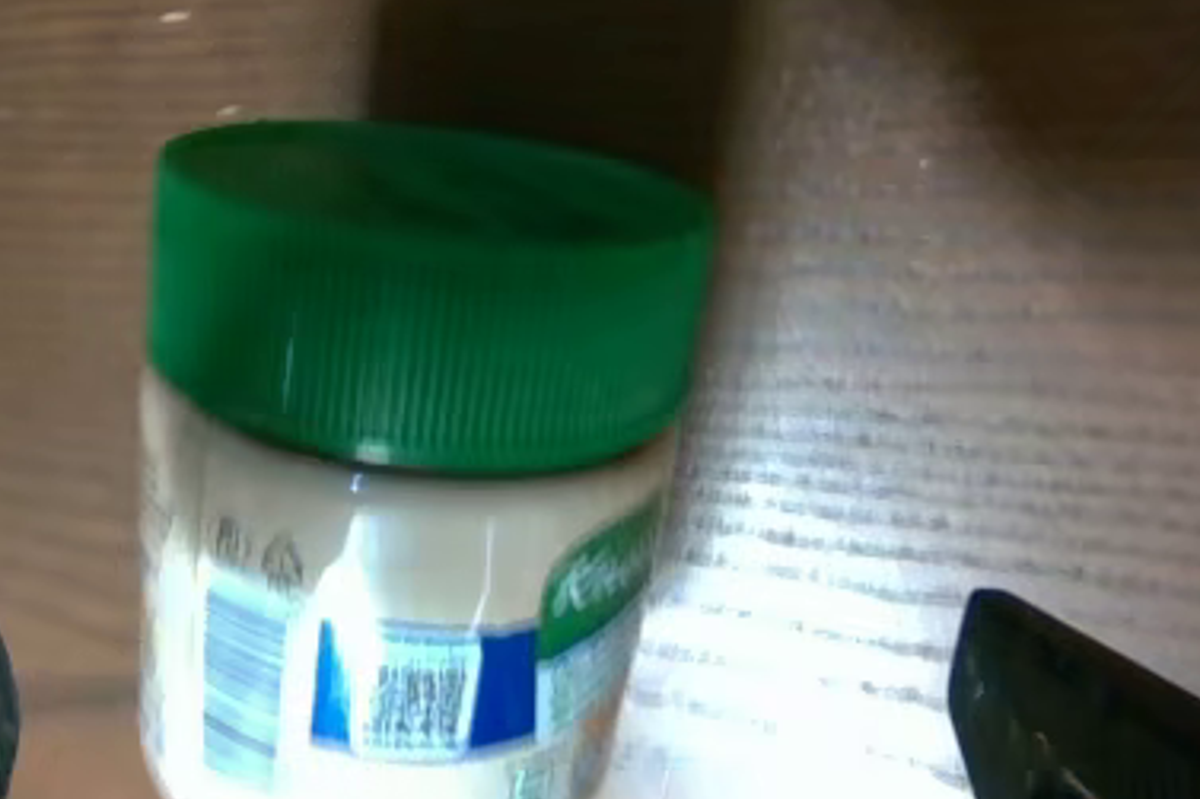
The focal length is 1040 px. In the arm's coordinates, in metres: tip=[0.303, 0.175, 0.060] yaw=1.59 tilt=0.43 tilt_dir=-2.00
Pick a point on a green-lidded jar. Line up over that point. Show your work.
Green-lidded jar: pixel (431, 281)
Where the gripper would land: (501, 639)
Error right in the picture: about -0.006 m
Error up in the picture: about 0.037 m
Picture right, in the arm's axes = (cos(yaw), sin(yaw)) = (cos(1.59), sin(1.59)) = (-0.019, 1.000)
Picture up, in the arm's axes = (-sin(yaw), cos(yaw)) = (-1.000, -0.019)
Move = error right * picture right + error up * picture up = -0.006 * (-0.019, 1.000) + 0.037 * (-1.000, -0.019) = (-0.037, -0.007) m
New position = tip + move = (0.303, 0.175) + (-0.037, -0.007) = (0.266, 0.168) m
Distance to move = sqrt((-0.037)^2 + (-0.007)^2) = 0.038 m
Lined up already (within 0.02 m)? 0.038 >= 0.02, so no
